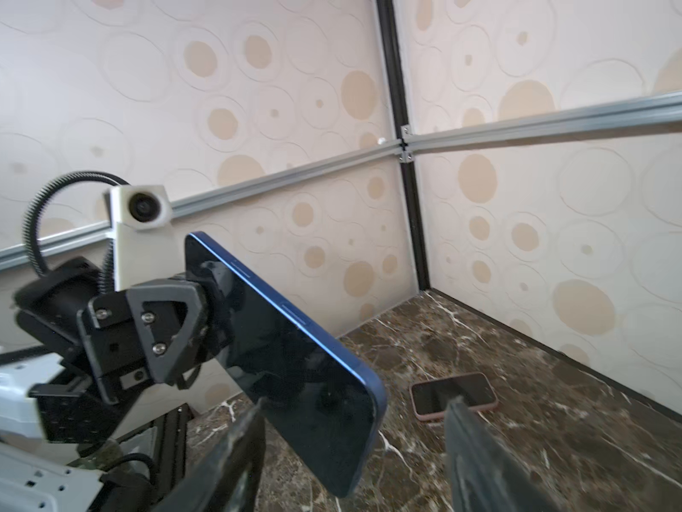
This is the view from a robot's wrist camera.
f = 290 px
What is the direct line distance between point x=133, y=211 and point x=168, y=191 (millimetres)? Answer: Roughly 432 mm
Farther one, point x=106, y=399 or point x=558, y=193? Answer: Point x=558, y=193
Depth of point x=378, y=275 from the viewer (millimetres)? Answer: Roughly 873 mm
How far off is point x=246, y=193 from point x=378, y=275 (millimetres)? Answer: Roughly 440 mm
What distance separates point x=133, y=211 from the camera (millimetres)? Answer: Roughly 225 mm
Can you tell how far point x=185, y=55 is from the camera (millimetres)? Answer: Roughly 564 mm
Under 1300 mm from the camera, point x=246, y=193? (yes/no) Answer: Yes
I need to know: is point x=168, y=191 over 300 mm from the camera? (yes/no) Answer: Yes
